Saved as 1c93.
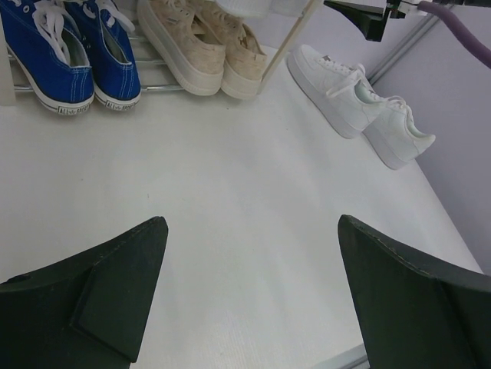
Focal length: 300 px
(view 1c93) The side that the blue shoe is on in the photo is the left.
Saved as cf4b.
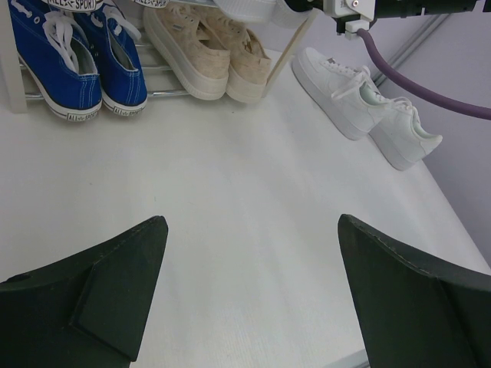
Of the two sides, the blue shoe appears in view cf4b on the left.
